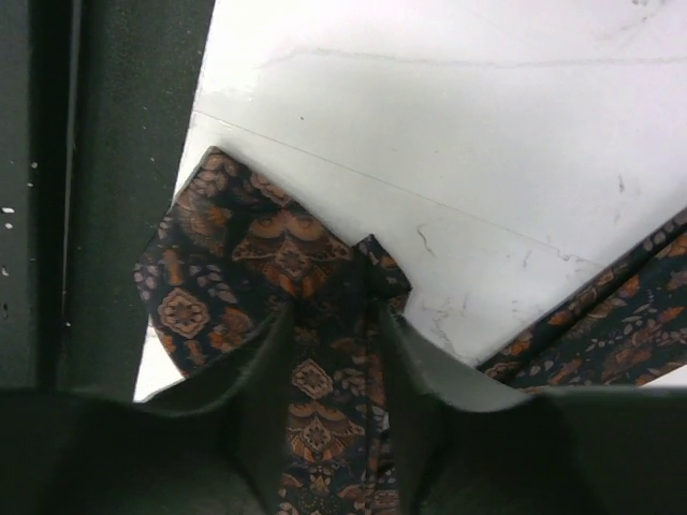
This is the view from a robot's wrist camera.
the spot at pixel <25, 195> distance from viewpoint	13 cm
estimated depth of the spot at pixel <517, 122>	12 cm
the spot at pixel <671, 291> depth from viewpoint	14 cm
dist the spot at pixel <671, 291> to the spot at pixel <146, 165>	17 cm
